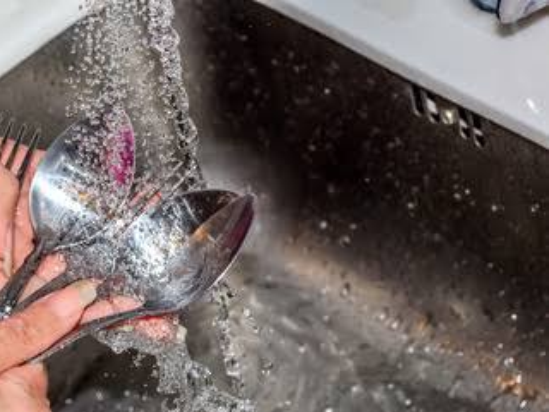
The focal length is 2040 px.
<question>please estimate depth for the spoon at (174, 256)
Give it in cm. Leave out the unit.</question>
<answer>90.6</answer>
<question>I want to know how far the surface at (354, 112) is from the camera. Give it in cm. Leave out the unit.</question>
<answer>100.7</answer>
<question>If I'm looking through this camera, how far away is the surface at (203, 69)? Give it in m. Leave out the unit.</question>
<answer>1.043</answer>
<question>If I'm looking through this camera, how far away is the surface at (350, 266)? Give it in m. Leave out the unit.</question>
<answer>1.048</answer>
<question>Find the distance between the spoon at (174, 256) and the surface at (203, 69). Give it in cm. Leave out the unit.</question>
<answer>16.8</answer>
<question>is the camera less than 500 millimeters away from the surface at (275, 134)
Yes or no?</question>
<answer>No.</answer>
